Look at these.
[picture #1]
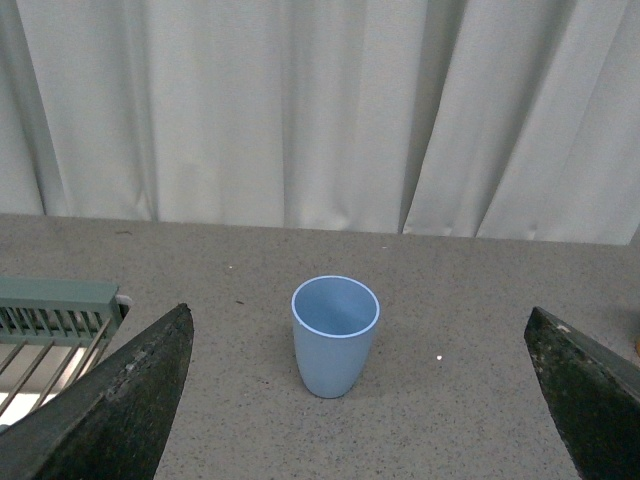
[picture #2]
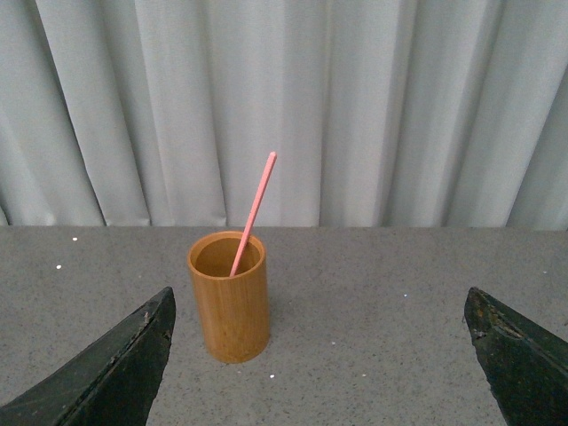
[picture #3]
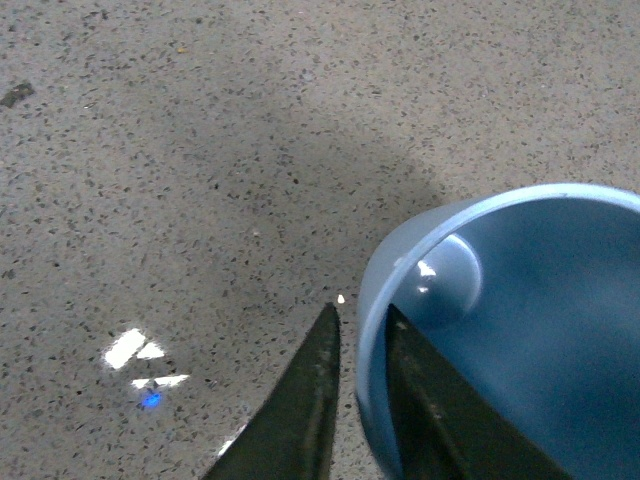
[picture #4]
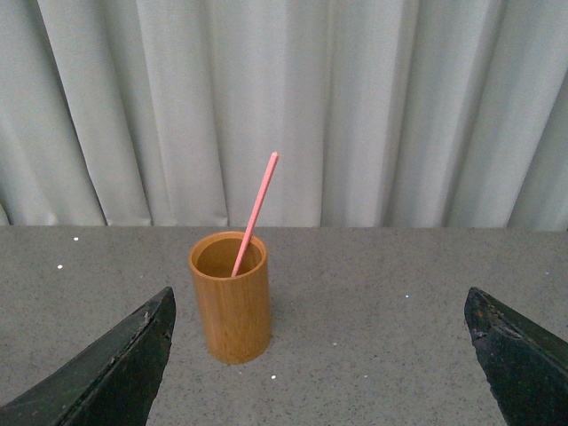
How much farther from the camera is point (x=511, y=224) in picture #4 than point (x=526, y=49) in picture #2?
0.16m
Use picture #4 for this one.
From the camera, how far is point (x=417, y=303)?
around 0.48m
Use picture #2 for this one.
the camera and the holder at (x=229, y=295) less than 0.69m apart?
yes
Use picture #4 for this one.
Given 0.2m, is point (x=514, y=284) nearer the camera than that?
no
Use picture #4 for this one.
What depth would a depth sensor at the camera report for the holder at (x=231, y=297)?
around 0.35m
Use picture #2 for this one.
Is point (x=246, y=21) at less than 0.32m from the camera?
no
